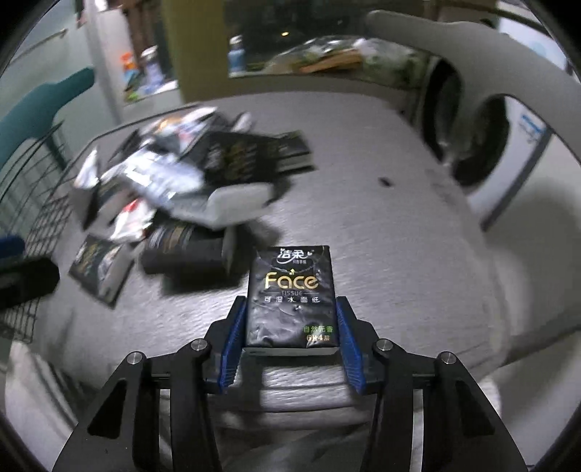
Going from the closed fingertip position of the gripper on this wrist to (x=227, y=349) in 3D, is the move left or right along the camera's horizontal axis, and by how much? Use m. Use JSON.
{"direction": "left", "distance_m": 0.025}

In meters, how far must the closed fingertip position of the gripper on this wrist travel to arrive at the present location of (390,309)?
0.07

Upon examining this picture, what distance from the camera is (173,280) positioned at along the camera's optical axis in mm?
164

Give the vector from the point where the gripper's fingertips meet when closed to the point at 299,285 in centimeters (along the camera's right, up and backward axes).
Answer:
(0.4, 1.5, 1.2)

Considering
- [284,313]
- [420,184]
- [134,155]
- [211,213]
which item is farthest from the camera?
[420,184]

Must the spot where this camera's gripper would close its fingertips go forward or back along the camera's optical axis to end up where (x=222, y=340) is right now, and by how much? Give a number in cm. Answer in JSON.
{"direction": "back", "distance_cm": 4.7}

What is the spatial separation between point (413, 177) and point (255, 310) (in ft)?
0.73

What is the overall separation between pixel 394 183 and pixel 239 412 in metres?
0.24

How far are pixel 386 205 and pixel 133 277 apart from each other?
0.24 m

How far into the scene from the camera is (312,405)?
113 mm

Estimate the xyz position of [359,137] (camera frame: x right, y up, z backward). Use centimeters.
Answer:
(9.2, 14.0, -26.5)

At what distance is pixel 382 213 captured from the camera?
0.19 m

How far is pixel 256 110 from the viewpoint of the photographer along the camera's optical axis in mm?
318

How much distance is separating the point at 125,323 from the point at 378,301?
0.660ft

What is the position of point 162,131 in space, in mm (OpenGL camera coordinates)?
(-167, 148, -237)

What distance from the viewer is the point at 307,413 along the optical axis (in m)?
0.11

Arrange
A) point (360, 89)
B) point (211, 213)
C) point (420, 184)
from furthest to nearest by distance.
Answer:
1. point (360, 89)
2. point (420, 184)
3. point (211, 213)

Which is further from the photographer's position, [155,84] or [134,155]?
[155,84]

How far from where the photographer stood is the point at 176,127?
0.777 feet

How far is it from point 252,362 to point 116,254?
0.14 metres

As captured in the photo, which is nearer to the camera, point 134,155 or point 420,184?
point 134,155

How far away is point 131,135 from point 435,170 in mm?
428

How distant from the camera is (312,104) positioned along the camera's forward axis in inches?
12.93

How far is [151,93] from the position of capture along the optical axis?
782 mm

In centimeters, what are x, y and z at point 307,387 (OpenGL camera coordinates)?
(1.1, -8.8, -12.0)

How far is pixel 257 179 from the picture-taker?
0.591 feet

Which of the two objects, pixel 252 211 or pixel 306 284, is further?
pixel 252 211
